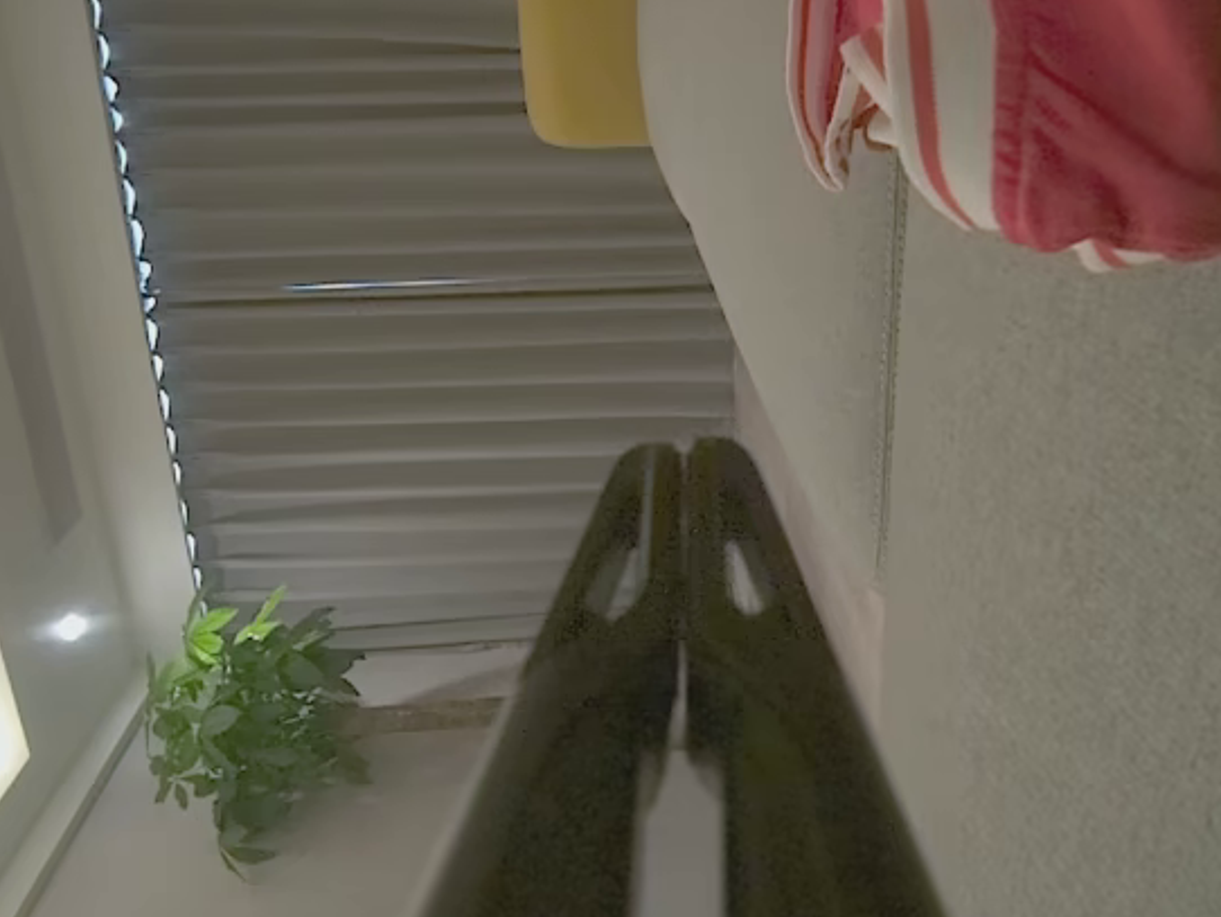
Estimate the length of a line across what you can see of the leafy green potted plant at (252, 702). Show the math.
Real size ~ 77.7 cm
Endpoints: (245, 612), (265, 859)
Apparent size = sqrt((265 - 245)**2 + (859 - 612)**2) = 248 px
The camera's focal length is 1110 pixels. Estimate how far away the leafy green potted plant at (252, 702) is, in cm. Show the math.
Distance = focal length * real size / apparent size = 1110 * 77.7 / 248 = 347.8 cm
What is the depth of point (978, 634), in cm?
31.5
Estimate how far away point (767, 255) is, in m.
0.805
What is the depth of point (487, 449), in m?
4.135
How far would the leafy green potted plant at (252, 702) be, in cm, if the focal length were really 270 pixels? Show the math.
Distance = focal length * real size / apparent size = 270 * 77.7 / 248 = 84.6 cm
